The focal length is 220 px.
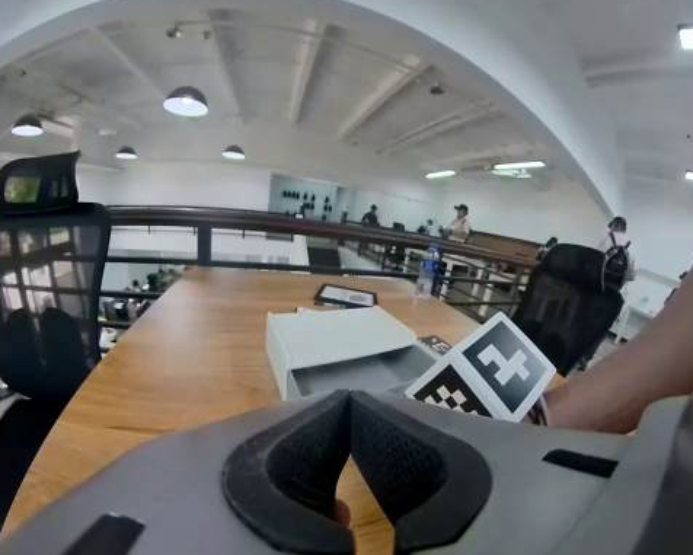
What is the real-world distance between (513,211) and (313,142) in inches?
207.03

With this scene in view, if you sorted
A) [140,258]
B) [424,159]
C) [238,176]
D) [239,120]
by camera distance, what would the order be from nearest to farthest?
[140,258] < [239,120] < [238,176] < [424,159]

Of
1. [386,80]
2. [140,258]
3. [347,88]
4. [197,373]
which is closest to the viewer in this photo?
[197,373]

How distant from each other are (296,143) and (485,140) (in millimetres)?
4402

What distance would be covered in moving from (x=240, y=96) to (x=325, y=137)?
88.99 inches

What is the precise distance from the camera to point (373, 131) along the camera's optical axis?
4.872m

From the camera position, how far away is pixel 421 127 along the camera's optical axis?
416.2cm

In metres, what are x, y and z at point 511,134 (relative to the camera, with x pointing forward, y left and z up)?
(3.295, -3.221, 2.806)

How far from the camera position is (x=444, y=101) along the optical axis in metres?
3.139

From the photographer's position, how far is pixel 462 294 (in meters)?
2.798

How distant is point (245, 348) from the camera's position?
391mm

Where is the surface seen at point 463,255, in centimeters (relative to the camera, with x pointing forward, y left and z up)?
(135.1, -76.8, 14.6)

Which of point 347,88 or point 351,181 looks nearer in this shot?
point 347,88

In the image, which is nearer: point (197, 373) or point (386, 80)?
point (197, 373)

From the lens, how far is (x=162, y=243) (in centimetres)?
414.0

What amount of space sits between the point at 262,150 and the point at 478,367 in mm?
6082

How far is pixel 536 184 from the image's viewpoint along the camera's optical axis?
407.8cm

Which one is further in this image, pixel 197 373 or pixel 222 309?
pixel 222 309

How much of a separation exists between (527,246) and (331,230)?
5492 millimetres

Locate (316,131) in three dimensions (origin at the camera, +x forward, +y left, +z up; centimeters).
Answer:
(499.8, 74.6, 369.2)

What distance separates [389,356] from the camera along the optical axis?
0.423 m

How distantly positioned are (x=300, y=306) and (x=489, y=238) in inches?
232.79

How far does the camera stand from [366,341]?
0.358 metres
